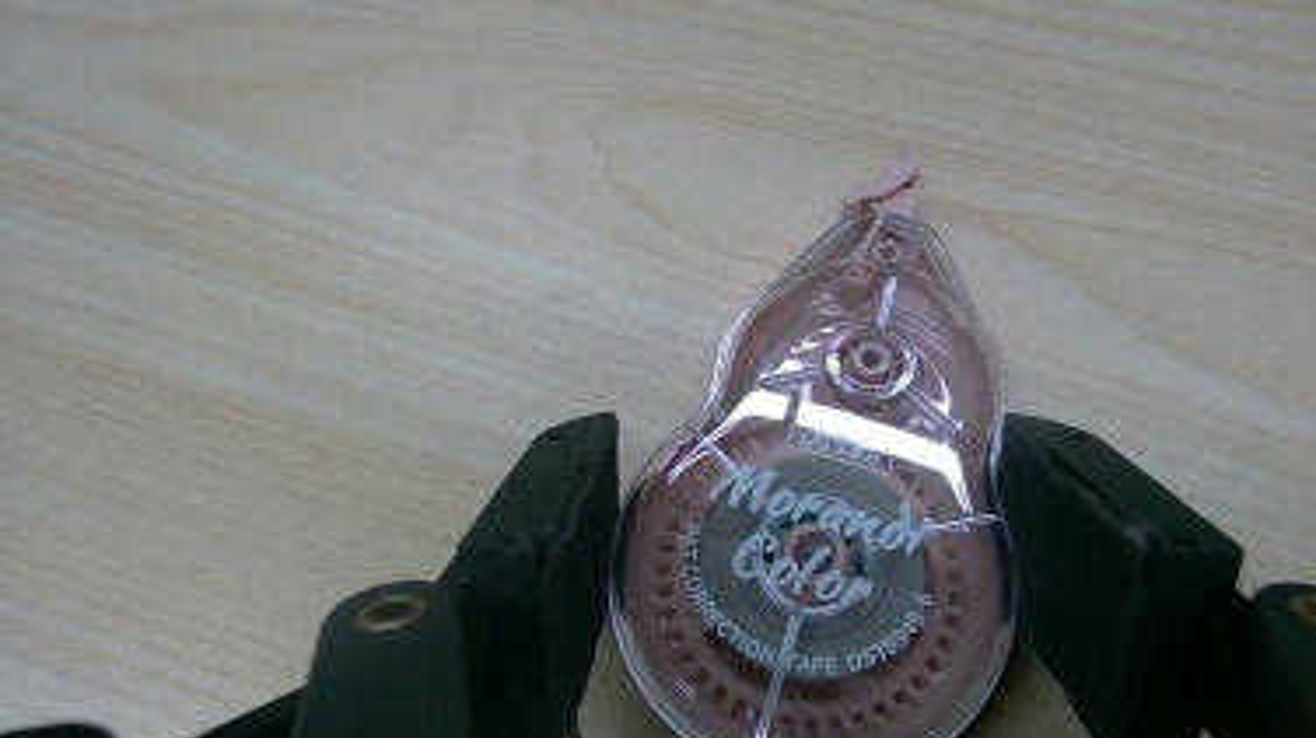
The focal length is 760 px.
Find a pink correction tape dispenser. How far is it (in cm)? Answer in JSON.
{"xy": [817, 578], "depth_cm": 7.8}
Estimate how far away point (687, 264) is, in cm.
12.9
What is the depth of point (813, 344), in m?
0.09
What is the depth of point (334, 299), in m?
0.13
